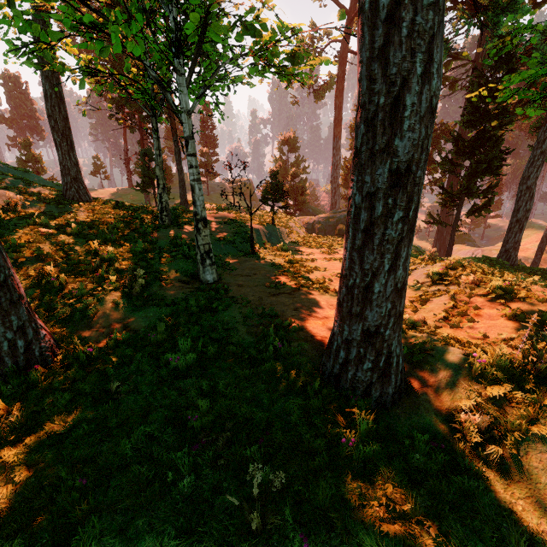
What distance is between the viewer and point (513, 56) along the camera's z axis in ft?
59.1

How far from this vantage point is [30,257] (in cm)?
804

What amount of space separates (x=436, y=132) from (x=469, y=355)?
42.2 m

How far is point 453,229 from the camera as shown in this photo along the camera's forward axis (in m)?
23.3

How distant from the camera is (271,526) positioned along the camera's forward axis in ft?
8.79

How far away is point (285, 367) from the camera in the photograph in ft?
16.6

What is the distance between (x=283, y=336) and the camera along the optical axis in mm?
5594

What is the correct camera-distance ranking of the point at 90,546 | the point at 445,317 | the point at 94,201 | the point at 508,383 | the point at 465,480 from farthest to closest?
the point at 94,201 → the point at 445,317 → the point at 508,383 → the point at 465,480 → the point at 90,546

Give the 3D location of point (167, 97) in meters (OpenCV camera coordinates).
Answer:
(-2.81, -4.69, 7.27)

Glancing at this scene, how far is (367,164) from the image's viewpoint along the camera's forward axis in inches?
129

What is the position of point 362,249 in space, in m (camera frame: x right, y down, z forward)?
(1.18, -0.32, 3.61)

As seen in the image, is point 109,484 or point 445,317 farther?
point 445,317

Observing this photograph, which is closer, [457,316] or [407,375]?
[407,375]

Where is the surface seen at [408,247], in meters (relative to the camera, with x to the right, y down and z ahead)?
(1.77, -0.34, 3.61)

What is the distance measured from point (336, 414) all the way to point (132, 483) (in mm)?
2675

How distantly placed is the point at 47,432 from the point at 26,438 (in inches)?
8.6

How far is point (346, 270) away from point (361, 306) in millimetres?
544

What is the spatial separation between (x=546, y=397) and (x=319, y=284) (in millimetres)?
6346

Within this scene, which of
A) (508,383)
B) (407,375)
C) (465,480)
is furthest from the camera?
(407,375)

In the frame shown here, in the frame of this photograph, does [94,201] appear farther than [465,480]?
Yes

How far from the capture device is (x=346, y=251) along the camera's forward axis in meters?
3.87

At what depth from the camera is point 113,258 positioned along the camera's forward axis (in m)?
9.06

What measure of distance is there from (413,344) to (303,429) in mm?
3116
